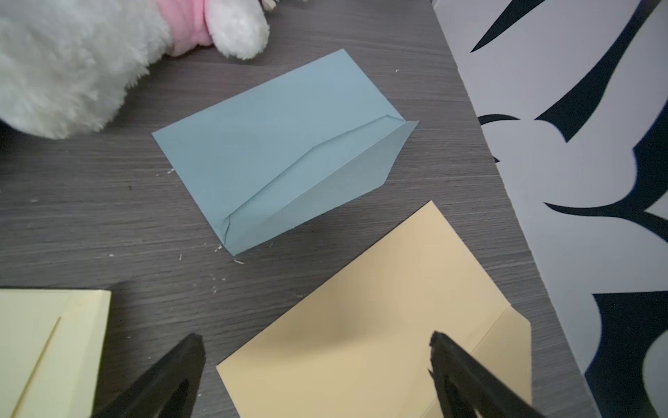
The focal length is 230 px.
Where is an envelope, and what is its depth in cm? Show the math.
Pixel: (291, 148)
Edges: (191, 195), (388, 101)
Size in pixels = √((388 - 191)² + (195 - 101)²) = 218 px
Actual size ≈ 21.8 cm
Distance = focal length · actual size / size in pixels = 230 · 21.8 / 218 = 23.0 cm
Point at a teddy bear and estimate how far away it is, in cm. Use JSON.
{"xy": [80, 49], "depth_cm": 12.9}
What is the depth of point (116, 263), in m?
0.16
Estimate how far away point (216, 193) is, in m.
0.18
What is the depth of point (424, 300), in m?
0.19
